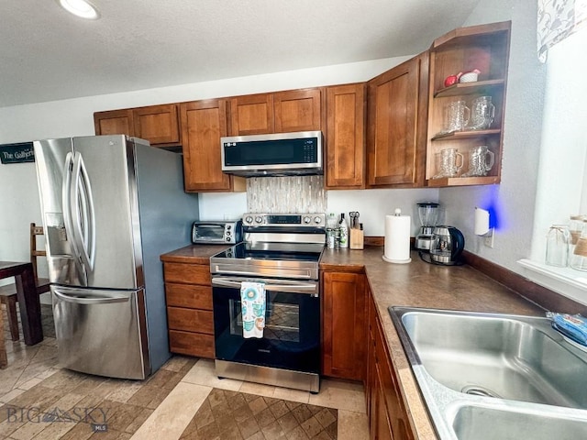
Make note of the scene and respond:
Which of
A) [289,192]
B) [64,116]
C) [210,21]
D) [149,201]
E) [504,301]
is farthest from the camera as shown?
[64,116]

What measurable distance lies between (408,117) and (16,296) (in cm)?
366

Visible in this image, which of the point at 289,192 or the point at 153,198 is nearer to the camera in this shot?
the point at 153,198

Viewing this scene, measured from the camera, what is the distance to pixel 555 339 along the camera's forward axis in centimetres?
77

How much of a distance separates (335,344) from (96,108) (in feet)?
11.0

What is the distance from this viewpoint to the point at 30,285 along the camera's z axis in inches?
90.1

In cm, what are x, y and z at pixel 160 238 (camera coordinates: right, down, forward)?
(-105, 15, 193)

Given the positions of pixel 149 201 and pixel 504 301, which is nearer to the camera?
pixel 504 301

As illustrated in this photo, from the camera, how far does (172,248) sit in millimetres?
2068

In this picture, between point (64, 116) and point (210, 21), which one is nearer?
point (210, 21)

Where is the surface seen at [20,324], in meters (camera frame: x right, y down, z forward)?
(-2.99, 1.15, 2.67)

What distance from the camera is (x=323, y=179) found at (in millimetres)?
2146

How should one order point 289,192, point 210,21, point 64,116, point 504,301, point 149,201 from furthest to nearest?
1. point 64,116
2. point 289,192
3. point 149,201
4. point 210,21
5. point 504,301

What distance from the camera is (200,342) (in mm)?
1934

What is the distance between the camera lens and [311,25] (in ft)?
5.16

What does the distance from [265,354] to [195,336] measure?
24.2 inches

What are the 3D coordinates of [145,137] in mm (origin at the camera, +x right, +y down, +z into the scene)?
(-1334, -748, 2193)

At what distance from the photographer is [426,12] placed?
1.49 metres

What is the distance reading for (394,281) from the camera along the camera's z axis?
128 centimetres

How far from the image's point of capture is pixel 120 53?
6.07 ft

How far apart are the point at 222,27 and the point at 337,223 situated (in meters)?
1.67

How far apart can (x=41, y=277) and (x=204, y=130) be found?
2914 mm

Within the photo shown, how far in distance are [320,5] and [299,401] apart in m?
2.47
